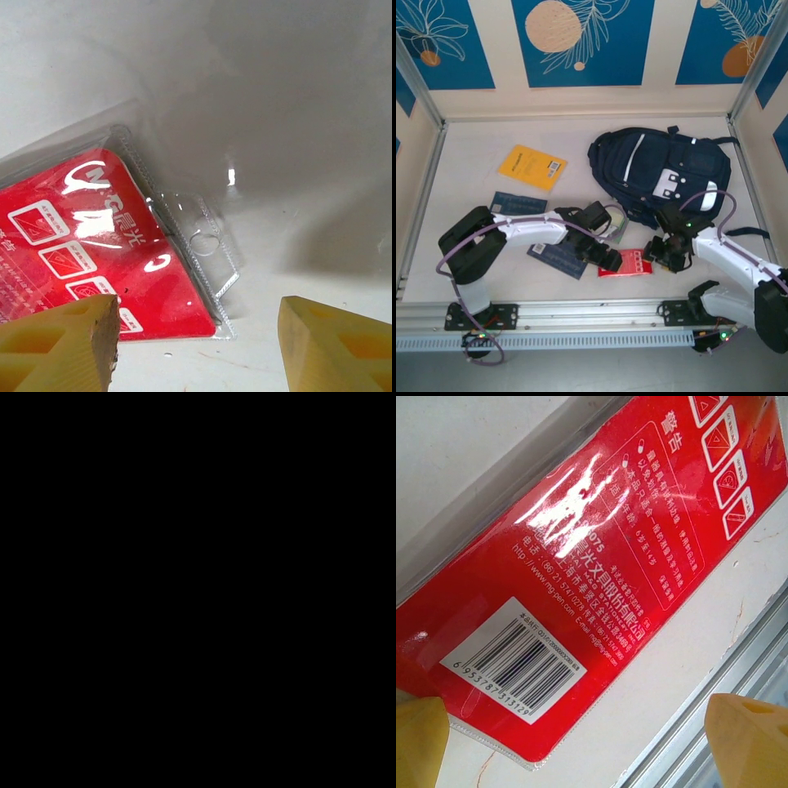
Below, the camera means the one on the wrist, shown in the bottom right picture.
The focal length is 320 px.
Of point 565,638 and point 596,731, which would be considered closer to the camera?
point 565,638

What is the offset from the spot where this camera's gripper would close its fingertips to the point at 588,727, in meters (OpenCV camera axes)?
(0.003, 0.021, 0.039)

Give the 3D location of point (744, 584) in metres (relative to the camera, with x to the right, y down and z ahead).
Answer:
(0.077, -0.004, 0.168)

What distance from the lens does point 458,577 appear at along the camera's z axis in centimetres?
7.7

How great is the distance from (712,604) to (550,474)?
0.353 ft

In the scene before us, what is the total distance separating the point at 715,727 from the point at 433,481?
0.097 meters

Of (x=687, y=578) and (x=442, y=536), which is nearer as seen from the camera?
(x=442, y=536)

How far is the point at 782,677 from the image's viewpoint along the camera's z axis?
24.1 cm

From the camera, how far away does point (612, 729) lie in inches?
5.62

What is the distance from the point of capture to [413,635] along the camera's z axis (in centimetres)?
7.6

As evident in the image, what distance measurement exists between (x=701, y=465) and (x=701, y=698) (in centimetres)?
13.0

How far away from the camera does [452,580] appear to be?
0.076 m

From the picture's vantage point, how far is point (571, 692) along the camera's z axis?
110 mm

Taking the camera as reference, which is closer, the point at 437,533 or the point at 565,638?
the point at 437,533

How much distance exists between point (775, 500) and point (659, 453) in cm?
9.2

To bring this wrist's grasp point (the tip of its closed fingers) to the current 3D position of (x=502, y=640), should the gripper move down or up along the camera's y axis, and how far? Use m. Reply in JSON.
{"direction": "up", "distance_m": 0.021}

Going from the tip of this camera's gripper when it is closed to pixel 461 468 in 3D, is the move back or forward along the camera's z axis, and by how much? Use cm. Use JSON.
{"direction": "back", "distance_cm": 1.9}

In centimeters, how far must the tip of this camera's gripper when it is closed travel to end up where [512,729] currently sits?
2.5

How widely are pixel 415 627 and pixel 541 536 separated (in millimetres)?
39

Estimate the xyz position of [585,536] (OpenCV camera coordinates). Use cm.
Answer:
(-0.2, -1.6, 9.3)

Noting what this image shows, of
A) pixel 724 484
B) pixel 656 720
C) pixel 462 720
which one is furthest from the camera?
pixel 656 720

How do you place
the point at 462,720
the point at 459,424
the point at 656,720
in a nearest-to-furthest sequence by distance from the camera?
the point at 459,424 → the point at 462,720 → the point at 656,720

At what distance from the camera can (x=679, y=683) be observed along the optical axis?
16.3 centimetres

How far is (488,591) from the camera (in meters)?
0.082

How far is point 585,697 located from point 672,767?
0.112 metres

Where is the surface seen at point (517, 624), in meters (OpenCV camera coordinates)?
(-0.021, 0.009, 0.089)

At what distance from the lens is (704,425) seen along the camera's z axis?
0.105 metres
